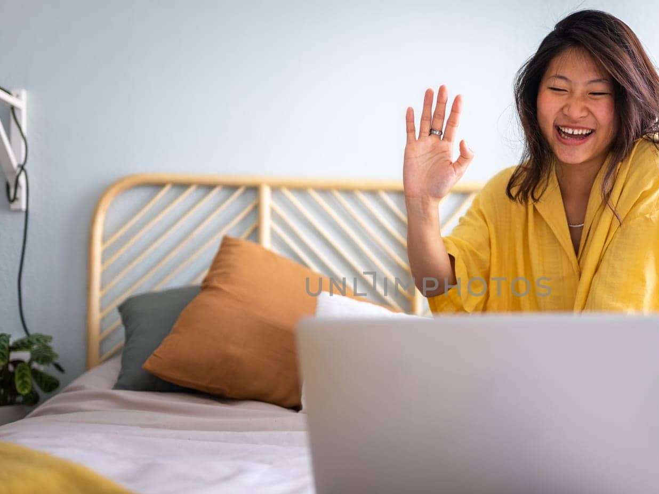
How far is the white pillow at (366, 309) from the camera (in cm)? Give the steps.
Opposite edges: (315, 313), (407, 314)
Real span ≈ 23.3 cm
Apparent span = sqrt((407 - 315)^2 + (314 - 313)^2) = 92 px
Focal length ≈ 730 px
Depth = focal length * real span / apparent span = 730 * 23.3 / 92 = 184.9 cm
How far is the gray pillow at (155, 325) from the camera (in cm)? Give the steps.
Opposite edges: (158, 290), (158, 391)
Real span ≈ 27.1 cm
Apparent span = 391 - 290 = 101 px
Depth = focal length * real span / apparent span = 730 * 27.1 / 101 = 195.9 cm
